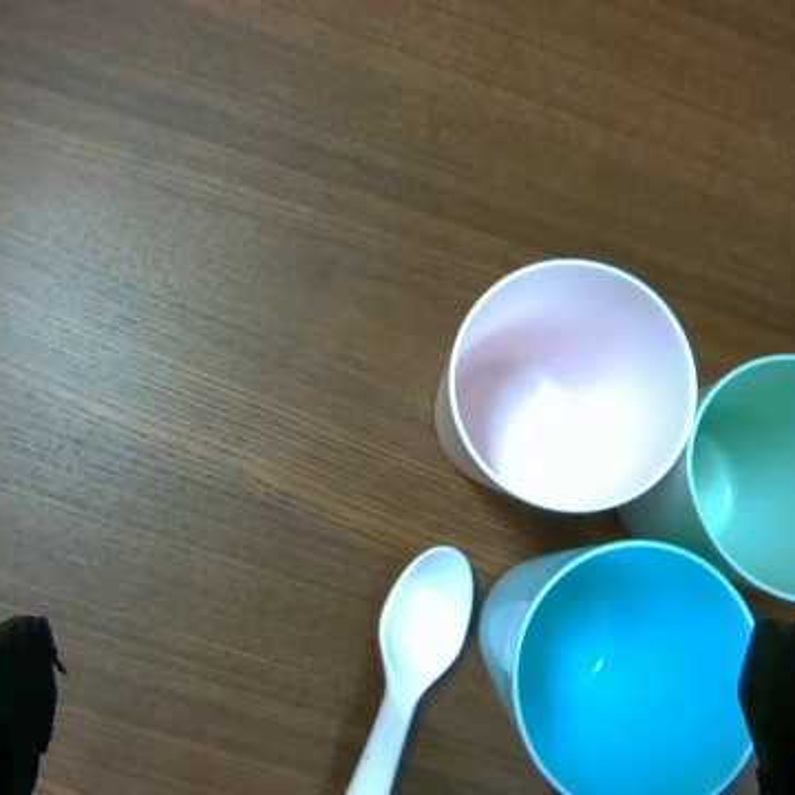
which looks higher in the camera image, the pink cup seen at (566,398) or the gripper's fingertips the pink cup seen at (566,398)
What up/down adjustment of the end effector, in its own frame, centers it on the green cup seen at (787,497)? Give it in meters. down by 0.077 m
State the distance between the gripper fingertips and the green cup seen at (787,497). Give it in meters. around 0.222 m
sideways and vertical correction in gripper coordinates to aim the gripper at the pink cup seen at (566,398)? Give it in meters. right by 0.066 m, down by 0.055 m
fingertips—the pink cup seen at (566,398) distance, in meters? around 0.208 m
